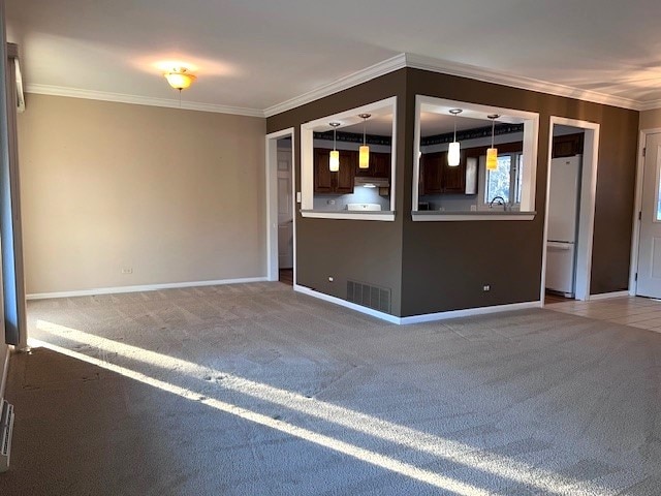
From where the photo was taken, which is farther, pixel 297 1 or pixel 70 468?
pixel 297 1

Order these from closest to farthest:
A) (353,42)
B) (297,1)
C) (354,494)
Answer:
1. (354,494)
2. (297,1)
3. (353,42)

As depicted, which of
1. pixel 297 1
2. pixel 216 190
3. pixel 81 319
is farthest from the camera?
pixel 216 190

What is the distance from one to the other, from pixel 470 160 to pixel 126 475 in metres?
7.59

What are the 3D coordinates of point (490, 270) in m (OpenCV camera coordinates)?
(1.80, 0.25, 5.20)

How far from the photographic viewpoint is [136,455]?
2223mm

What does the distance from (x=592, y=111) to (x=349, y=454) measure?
553cm

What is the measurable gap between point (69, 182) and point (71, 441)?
451 cm

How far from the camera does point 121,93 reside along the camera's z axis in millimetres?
6004

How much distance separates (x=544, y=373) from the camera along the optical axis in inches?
132

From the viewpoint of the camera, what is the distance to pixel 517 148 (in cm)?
746

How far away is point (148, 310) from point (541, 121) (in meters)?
5.03

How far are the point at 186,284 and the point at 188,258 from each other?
14.9 inches

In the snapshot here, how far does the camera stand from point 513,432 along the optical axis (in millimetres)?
2488

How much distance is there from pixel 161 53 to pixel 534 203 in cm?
433

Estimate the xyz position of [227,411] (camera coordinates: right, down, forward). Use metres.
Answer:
(-0.60, 0.96, 2.71)

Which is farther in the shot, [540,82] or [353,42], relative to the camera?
[540,82]

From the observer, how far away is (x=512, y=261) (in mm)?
5363

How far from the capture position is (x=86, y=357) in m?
3.63

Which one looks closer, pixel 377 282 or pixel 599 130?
pixel 377 282

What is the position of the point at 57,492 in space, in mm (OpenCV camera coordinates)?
(-1148, 1026, 1938)

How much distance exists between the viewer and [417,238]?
4699 mm

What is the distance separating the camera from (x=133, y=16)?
139 inches
